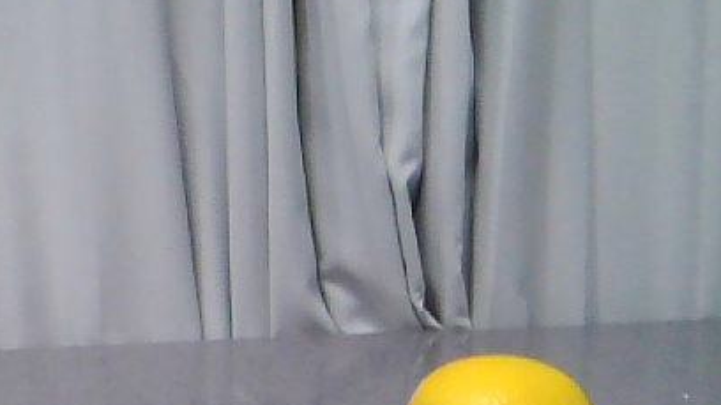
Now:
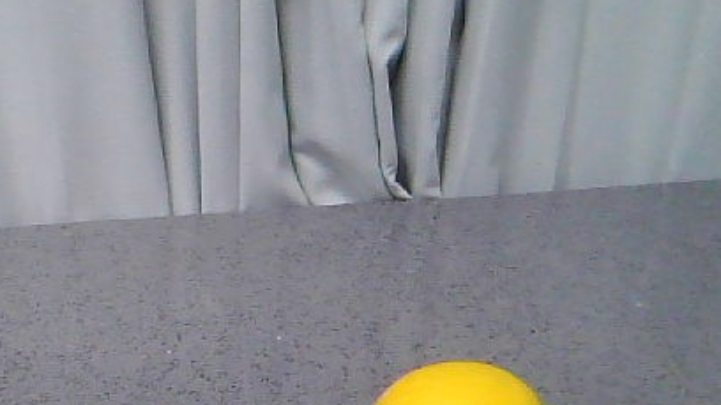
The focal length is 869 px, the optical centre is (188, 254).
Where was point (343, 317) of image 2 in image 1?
[378, 403]
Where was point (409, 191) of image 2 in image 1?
[438, 321]
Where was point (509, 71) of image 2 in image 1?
[526, 203]
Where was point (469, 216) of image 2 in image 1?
[501, 338]
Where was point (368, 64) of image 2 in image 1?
[389, 187]
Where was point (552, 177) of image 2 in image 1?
[581, 311]
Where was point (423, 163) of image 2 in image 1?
[450, 290]
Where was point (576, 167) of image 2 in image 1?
[605, 301]
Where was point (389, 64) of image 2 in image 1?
[410, 188]
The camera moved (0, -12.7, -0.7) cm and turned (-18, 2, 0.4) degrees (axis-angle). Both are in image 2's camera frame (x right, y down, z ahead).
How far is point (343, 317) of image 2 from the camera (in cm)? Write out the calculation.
Same point in image 1: (378, 403)
Lens distortion: small
With the camera's turn undone = (378, 403) rotated by (18, -2, -0.4) degrees = (346, 126)
Disparity in y = 126 - 317 = -191 px
Pixels from centre = 126 - 254 = -128 px
Depth = (focal length · move down - pixels from centre · move ahead) / disparity = (869 · (-12.7) - (-128) · (-0.7)) / (-191) = (-11036.3 - 89.6) / (-191) = -11125.9 / (-191) = 58.3 cm
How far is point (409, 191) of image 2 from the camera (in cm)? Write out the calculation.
Same point in image 1: (438, 321)
Lens distortion: small
With the camera's turn undone = (438, 321) rotated by (18, -2, -0.4) degrees = (411, 43)
Disparity in y = 43 - 191 = -148 px
Pixels from centre = 43 - 254 = -211 px
Depth = (focal length · move down - pixels from centre · move ahead) / disparity = (869 · (-12.7) - (-211) · (-0.7)) / (-148) = (-11036.3 - 147.7) / (-148) = -11184 / (-148) = 75.6 cm
